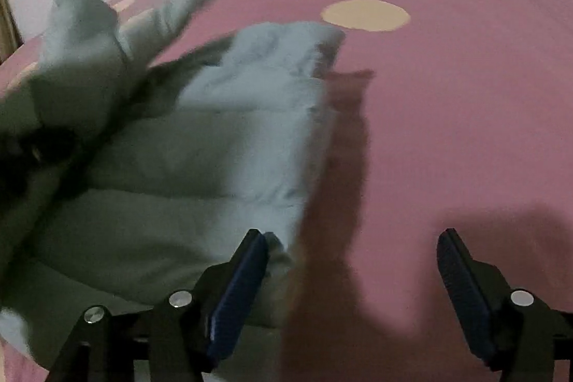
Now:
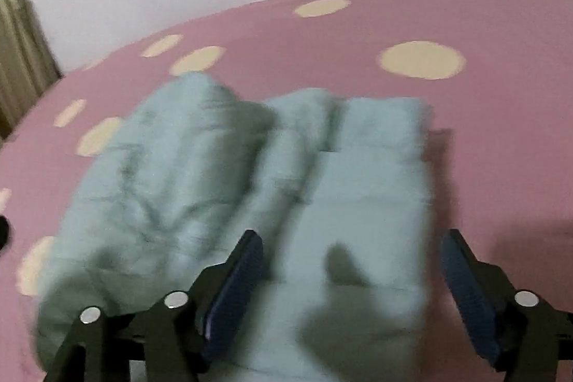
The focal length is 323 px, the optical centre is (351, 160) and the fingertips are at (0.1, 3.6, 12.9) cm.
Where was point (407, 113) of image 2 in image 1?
[312, 34]
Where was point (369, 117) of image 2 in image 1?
[270, 39]
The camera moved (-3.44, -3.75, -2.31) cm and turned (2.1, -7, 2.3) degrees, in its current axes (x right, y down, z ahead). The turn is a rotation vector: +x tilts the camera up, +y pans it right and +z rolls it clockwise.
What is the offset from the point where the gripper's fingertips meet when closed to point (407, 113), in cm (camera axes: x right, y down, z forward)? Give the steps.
Same point in image 1: (312, 34)
Lens distortion: too large to triangulate
Estimated depth ≈ 22.1 cm
Right of the camera = (x - centre x) * depth / focal length = (407 - 351) * 22.1 / 323 = 3.8 cm
Down from the camera = (y - centre y) * depth / focal length = (113 - 160) * 22.1 / 323 = -3.2 cm
Offset = (right, down, depth) - fingertips = (3.8, -3.2, 22.1) - (0.1, 3.6, 12.9) = (3.7, -6.8, 9.2) cm
Between the fingers? no
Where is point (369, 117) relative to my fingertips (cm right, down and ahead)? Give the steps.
Same point in image 1: (270, 39)
Lens distortion: too large to triangulate
Estimated depth ≈ 22.8 cm
Right of the camera = (x - centre x) * depth / focal length = (369 - 351) * 22.8 / 323 = 1.3 cm
Down from the camera = (y - centre y) * depth / focal length = (117 - 160) * 22.8 / 323 = -3.0 cm
Offset = (right, down, depth) - fingertips = (1.3, -3.0, 22.8) - (0.1, 3.6, 12.9) = (1.2, -6.6, 9.9) cm
Between the fingers? no
